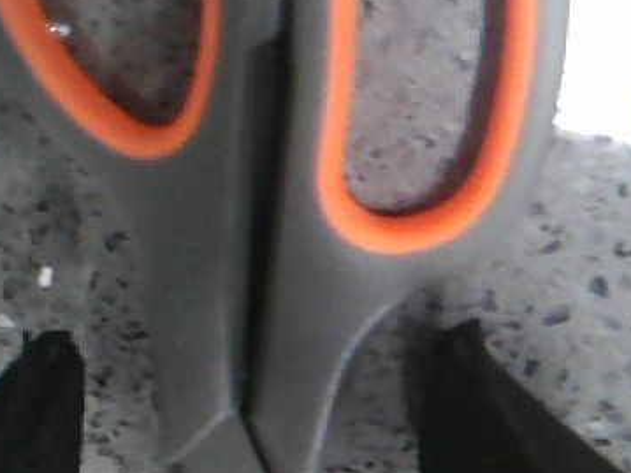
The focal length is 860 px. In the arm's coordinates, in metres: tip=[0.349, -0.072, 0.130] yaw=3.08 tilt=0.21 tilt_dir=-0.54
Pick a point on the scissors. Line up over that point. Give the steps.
Scissors: pixel (266, 261)
Going straight down, the gripper lands at: (258, 387)
Offset right in the image ≈ 0.000 m
Offset up in the image ≈ 0.018 m
Image right, in the arm's axes = (cos(yaw), sin(yaw)) = (cos(3.08), sin(3.08)) = (-0.998, 0.062)
Image up, in the arm's axes = (-sin(yaw), cos(yaw)) = (-0.062, -0.998)
Move = offset right × image right + offset up × image up = 0.000 × (-0.998, 0.062) + 0.018 × (-0.062, -0.998) = (-0.001, -0.018) m
Target = tip + move = (0.349, -0.072) + (-0.001, -0.018) = (0.348, -0.090) m
Distance to move = √((-0.001)² + (-0.018)²) = 0.018 m
Lined up to begin with (within 0.02 m)? 0.018 < 0.02, so yes
